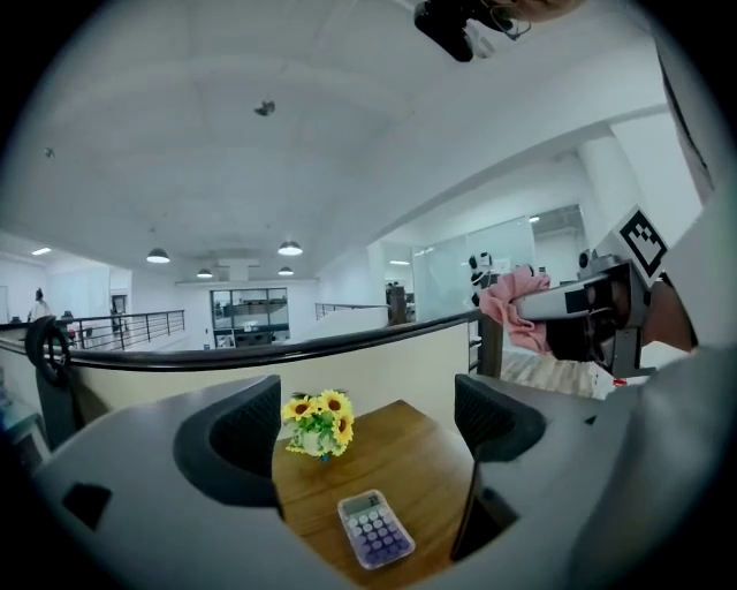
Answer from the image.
The depth at the spot at column 304, row 314 is 5.80 metres.
The camera sees the spot at column 365, row 281 at a depth of 3.74 metres.
Comparing how far the spot at column 318, row 233 and the spot at column 413, row 418 are from the camera, the nearer is the spot at column 413, row 418.
The distance between the camera and the spot at column 450, row 213 comes out to 3.33 metres.
The depth of the spot at column 517, row 249 is 2.43 metres.
The camera sees the spot at column 495, row 239 at a depth of 2.77 metres.
The Euclidean distance from the spot at column 365, row 281 to the spot at column 318, row 233 measures 2.49 metres.
As the crow flies, the spot at column 517, row 249 to the spot at column 495, row 239 is 0.47 metres.
